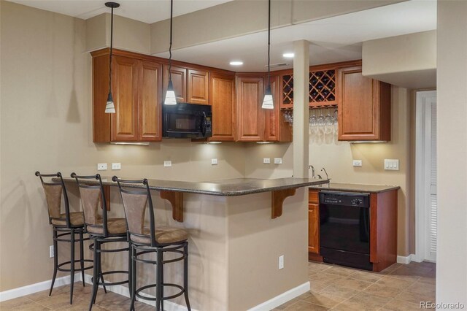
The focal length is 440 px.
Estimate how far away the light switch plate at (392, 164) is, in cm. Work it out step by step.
Endpoints: (383, 164), (399, 164)
Real span ≈ 18.0 cm
Span in the image = 399 - 383 = 16 px
Depth = focal length × real span / span in the image = 440 × 18.0 / 16 = 495.0 cm
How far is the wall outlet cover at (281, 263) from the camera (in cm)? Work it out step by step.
Endpoints: (281, 255), (281, 269)
Real span ≈ 11.9 cm
Span in the image = 269 - 255 = 14 px
Depth = focal length × real span / span in the image = 440 × 11.9 / 14 = 374.0 cm
